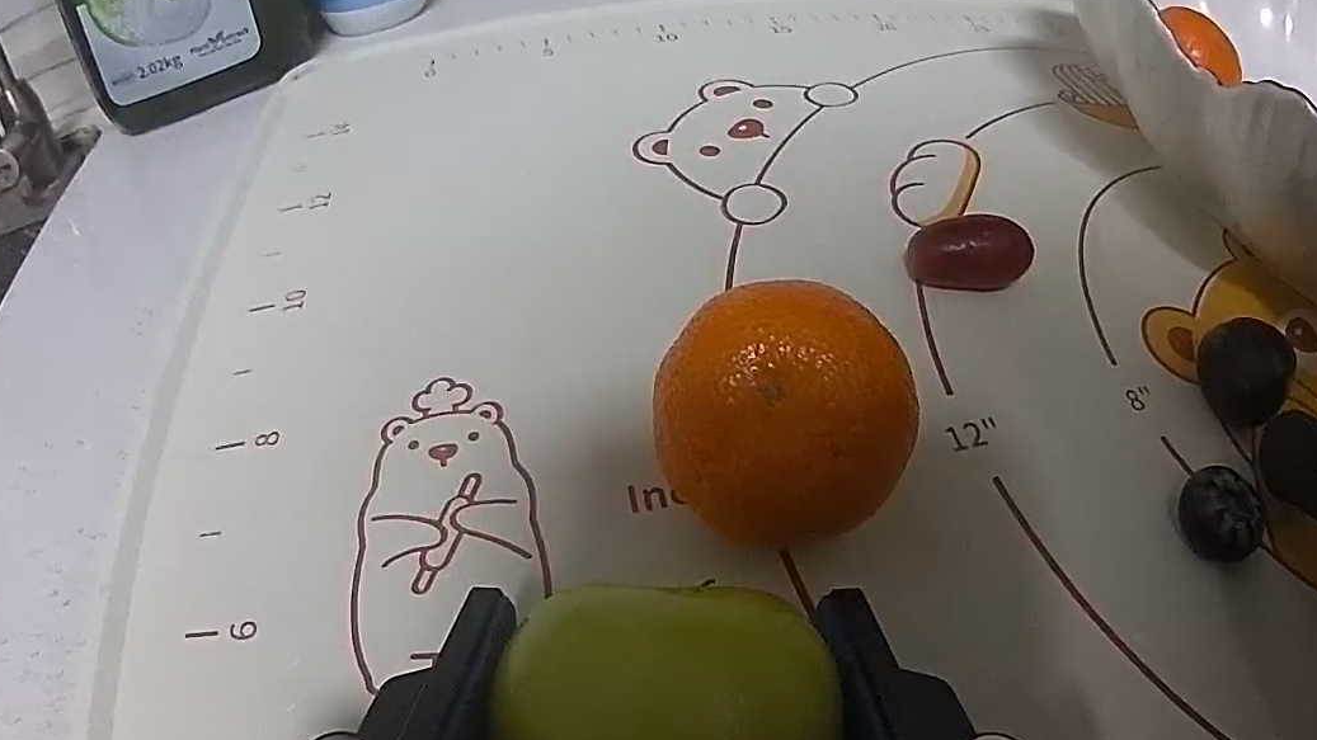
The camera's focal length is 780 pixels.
If you ran a tape measure from the lens to each object, which of the green apple or the big orange at (785, 411) would give the larger reading?

The big orange

If the true camera distance of the big orange at (785, 411) were mistakenly recorded as the distance of the green apple, would the recorded value for the green apple be too low or too high?

Too high

